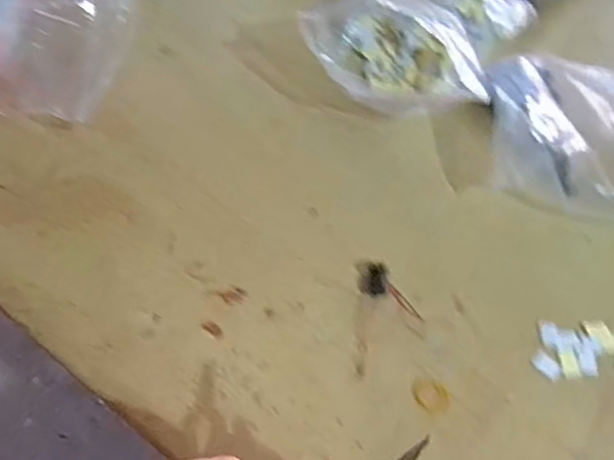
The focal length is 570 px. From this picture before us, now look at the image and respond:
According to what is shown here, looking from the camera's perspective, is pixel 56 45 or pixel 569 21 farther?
pixel 569 21

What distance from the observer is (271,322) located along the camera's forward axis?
1.176 feet

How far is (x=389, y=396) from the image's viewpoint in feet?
1.117

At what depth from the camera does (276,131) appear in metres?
0.438

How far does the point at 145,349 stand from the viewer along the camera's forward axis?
1.119ft

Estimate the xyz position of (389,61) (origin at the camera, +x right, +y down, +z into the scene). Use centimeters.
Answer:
(6.5, -13.6, 47.6)

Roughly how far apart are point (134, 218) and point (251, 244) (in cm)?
8.5

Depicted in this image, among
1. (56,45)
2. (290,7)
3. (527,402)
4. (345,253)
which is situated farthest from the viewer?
(290,7)

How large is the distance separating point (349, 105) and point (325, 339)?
19.3 cm

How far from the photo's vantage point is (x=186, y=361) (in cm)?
33.9

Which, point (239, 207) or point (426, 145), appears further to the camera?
point (426, 145)

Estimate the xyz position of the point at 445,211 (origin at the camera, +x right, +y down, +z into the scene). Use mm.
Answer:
(96, -12, 417)

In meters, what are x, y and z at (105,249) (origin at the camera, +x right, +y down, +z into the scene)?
(-0.138, 0.014, 0.375)

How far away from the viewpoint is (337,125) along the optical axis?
44.4cm

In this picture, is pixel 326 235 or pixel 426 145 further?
pixel 426 145

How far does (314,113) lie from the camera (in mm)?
449

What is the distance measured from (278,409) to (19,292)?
0.590 feet

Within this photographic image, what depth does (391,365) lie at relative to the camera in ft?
1.152

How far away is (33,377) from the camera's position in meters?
1.001

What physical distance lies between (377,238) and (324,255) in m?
0.040

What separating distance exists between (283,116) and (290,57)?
63 mm

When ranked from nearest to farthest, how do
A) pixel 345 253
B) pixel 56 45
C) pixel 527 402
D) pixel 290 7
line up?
pixel 527 402 < pixel 345 253 < pixel 56 45 < pixel 290 7

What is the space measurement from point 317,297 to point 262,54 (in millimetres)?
227
